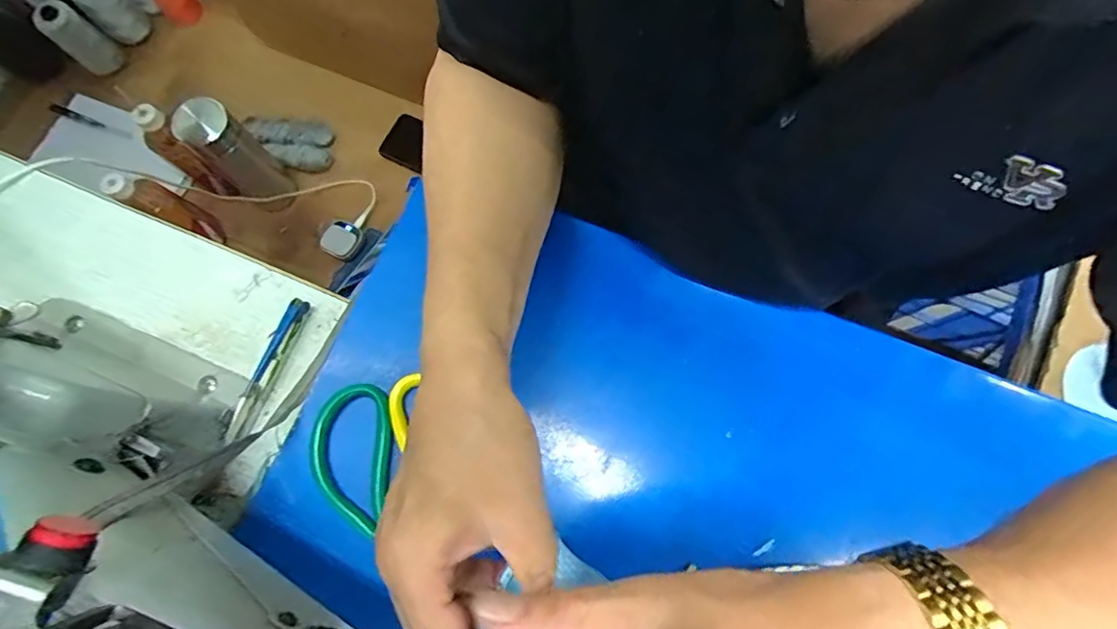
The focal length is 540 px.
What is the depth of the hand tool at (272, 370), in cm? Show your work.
Edges: (303, 300), (232, 441)
Physical size parallel to the image plane ≈ 11.4 cm
Size in pixels = √((303 - 232)² + (441 - 300)²) = 158 px
Depth = focal length × physical size / size in pixels = 540 × 11.4 / 158 = 39.0 cm
